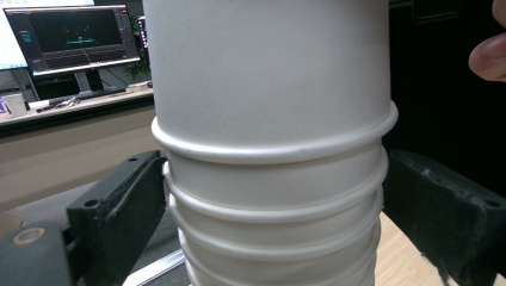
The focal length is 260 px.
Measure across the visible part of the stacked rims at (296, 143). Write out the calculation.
Actual span ≈ 5.9 cm
Edges: (160, 143), (381, 143)
Span in the image = 381 - 160 = 221 px
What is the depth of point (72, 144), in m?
1.183
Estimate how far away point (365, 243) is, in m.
0.077
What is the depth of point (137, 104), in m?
1.303
